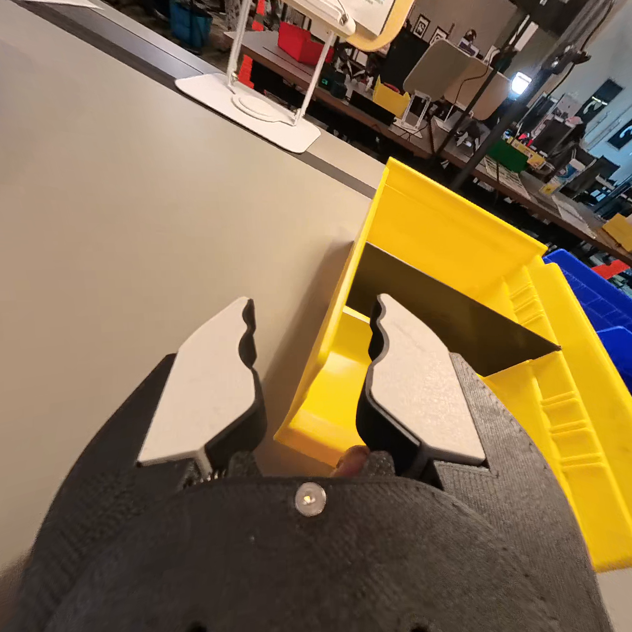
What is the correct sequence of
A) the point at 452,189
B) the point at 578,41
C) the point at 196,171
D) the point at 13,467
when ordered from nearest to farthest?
the point at 13,467
the point at 196,171
the point at 578,41
the point at 452,189

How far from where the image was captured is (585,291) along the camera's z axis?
1.679 ft

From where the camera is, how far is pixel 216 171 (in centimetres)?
33.5

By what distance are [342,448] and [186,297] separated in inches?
6.55

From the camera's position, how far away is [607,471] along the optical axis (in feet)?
0.544

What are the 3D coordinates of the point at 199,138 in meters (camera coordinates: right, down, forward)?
(-0.159, -0.244, 0.364)

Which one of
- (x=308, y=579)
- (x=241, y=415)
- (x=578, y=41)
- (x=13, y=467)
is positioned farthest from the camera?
(x=578, y=41)

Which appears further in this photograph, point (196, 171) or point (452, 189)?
point (452, 189)

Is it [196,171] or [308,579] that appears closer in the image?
[308,579]

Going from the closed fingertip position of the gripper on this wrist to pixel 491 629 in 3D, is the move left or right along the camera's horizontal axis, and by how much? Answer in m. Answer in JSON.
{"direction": "right", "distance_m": 0.025}

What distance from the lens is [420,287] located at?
238 millimetres

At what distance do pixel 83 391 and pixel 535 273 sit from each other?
0.429 metres

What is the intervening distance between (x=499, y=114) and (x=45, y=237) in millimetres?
2526

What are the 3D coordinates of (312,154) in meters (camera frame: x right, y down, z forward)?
(-0.007, -0.285, 0.468)

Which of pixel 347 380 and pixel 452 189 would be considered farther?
pixel 452 189

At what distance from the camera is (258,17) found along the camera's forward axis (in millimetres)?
2549

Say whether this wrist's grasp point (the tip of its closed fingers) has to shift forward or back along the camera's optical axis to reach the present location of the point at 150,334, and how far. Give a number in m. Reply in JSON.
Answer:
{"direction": "forward", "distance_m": 0.047}

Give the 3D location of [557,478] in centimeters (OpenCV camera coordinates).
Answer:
(16.6, 11.2, 18.3)

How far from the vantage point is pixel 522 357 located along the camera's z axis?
255mm

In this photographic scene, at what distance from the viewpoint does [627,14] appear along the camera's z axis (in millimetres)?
3625

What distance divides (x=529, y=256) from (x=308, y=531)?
0.392 meters

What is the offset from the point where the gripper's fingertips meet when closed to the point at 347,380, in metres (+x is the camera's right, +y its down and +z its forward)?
(0.028, 0.064, 0.084)

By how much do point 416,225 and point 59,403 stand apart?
1.188ft

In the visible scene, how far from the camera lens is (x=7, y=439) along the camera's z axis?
0.442 feet

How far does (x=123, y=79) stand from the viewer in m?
0.376

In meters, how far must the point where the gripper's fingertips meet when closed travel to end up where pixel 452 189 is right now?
0.657

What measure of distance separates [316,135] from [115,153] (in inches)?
14.52
